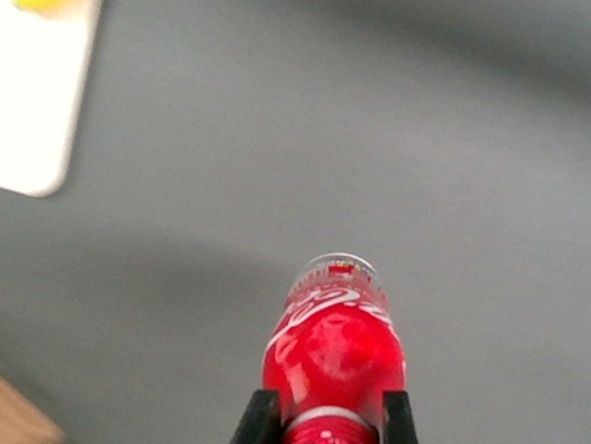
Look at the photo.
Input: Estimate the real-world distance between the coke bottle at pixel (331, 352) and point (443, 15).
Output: 49.9cm
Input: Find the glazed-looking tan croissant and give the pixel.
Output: Glazed-looking tan croissant not found
